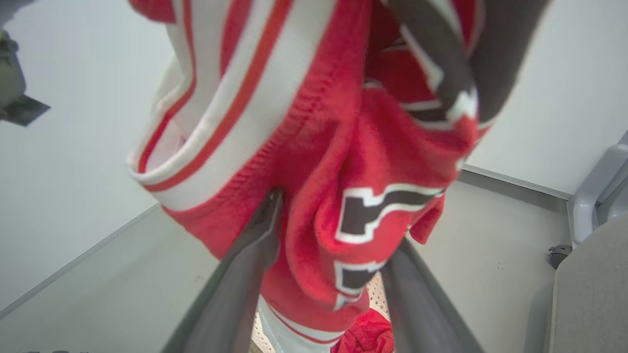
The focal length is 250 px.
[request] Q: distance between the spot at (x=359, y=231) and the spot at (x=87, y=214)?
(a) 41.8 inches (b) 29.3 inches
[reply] (b)
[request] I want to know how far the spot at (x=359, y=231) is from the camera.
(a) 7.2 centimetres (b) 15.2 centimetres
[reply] (a)
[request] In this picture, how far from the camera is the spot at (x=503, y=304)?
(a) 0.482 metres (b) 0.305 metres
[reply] (a)
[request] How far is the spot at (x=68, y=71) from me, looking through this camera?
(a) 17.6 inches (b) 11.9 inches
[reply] (a)
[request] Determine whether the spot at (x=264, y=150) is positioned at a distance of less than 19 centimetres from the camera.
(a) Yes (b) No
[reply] (a)
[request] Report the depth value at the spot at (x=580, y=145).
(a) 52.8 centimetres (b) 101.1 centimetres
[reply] (a)
